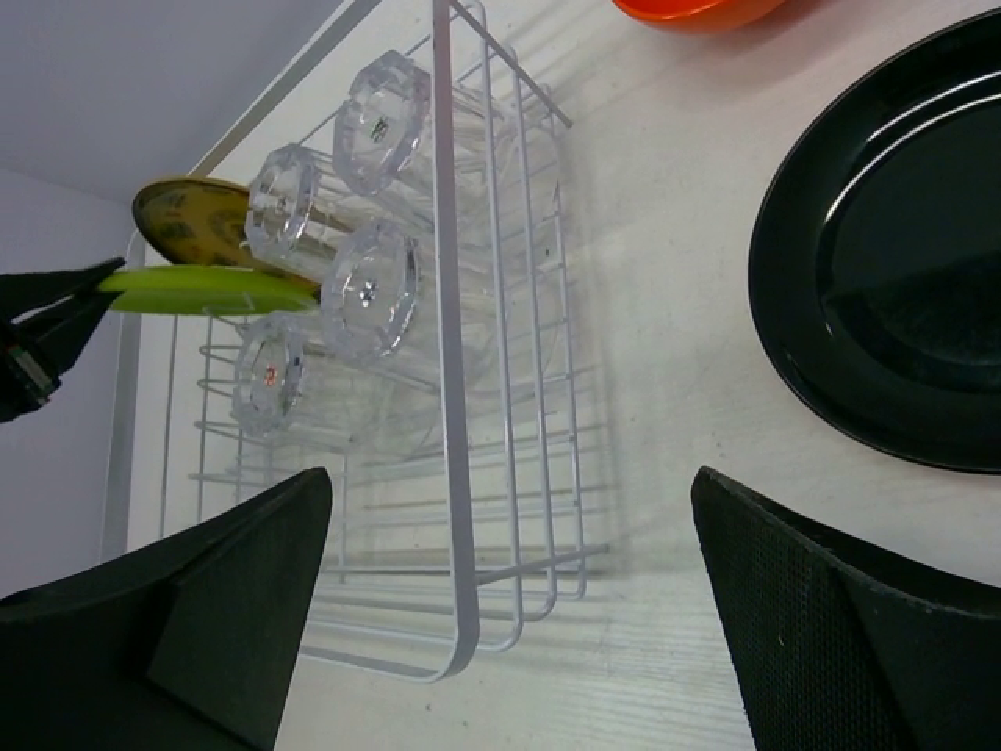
the green plate at (168, 290) width across: 3.0 cm
straight-line distance the black plate at (873, 274) to the green plate at (168, 290): 37.7 cm
lens-to-black plate at (873, 274) distance: 22.6 cm
the green plate at (168, 290) camera range: 37.5 cm
